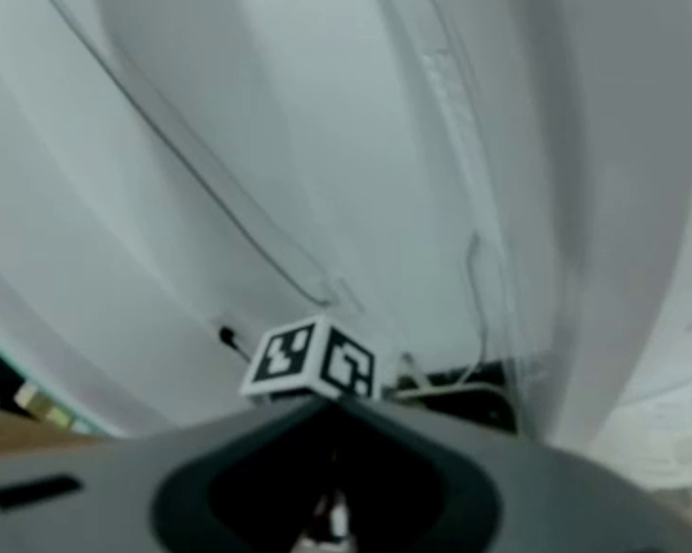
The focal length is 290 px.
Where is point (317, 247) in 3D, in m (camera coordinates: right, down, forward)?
(-0.043, -0.044, 0.425)

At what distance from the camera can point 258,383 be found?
0.631 feet

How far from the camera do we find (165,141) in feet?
1.10

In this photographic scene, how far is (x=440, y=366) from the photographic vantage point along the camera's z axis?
0.58 m

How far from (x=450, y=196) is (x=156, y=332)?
605mm

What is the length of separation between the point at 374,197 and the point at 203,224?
10.97 inches

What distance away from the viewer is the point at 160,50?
10.03 inches

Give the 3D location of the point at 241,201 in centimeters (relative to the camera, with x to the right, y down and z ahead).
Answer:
(-15.2, -10.9, 39.2)

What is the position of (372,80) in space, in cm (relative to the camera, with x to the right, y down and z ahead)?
(3.0, -20.8, 26.5)

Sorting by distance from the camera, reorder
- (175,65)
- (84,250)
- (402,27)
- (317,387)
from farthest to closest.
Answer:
1. (84,250)
2. (175,65)
3. (402,27)
4. (317,387)

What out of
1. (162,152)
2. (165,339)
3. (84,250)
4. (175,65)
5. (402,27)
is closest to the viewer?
(402,27)

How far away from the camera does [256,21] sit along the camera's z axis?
23.3 centimetres

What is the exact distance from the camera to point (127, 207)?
1.402 ft

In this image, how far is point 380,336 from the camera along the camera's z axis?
539 millimetres

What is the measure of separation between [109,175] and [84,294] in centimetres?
22.5

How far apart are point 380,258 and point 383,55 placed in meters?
0.27

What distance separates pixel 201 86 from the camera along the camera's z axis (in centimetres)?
28.6

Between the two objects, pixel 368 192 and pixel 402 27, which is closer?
pixel 402 27

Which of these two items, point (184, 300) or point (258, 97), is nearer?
point (258, 97)

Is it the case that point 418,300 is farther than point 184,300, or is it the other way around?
point 184,300

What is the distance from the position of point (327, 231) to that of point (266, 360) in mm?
236

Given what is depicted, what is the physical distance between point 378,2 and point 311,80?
0.11m

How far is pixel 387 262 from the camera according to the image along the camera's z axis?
0.42 m
